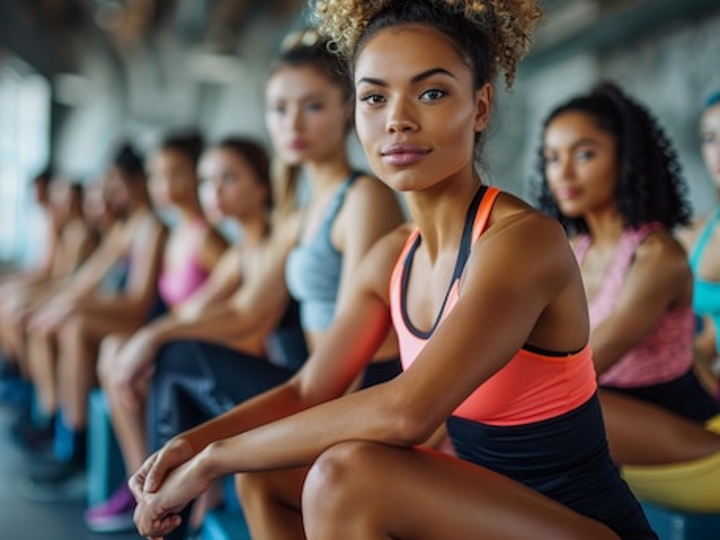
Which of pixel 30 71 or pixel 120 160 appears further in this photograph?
pixel 30 71

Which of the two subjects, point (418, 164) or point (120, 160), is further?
point (120, 160)

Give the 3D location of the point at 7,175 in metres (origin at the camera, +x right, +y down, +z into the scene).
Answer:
(-3.82, -1.03, 9.78)

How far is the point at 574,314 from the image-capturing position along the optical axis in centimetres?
110

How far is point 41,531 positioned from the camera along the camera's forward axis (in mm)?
2456

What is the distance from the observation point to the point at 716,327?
7.39ft

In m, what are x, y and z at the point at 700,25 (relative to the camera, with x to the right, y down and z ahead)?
(1.64, -1.18, 4.52)

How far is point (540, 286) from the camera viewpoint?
41.7 inches

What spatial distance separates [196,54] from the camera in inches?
408

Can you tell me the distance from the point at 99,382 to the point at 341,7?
2.24 meters

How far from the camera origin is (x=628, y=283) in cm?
175

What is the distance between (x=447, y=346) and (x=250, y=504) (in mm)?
453

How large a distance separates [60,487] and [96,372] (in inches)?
16.6

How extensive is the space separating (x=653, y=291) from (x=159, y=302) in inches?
81.1

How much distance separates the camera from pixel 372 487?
100cm

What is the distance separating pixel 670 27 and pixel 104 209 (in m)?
3.03

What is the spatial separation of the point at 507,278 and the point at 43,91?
10138 mm

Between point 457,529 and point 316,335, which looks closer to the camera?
point 457,529

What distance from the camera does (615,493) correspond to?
114cm

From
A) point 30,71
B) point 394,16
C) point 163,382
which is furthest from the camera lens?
point 30,71

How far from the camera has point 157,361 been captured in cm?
210

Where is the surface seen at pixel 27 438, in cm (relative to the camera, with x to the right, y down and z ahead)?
(-134, 68, 364)

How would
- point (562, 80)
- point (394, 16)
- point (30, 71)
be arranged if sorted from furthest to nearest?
1. point (30, 71)
2. point (562, 80)
3. point (394, 16)
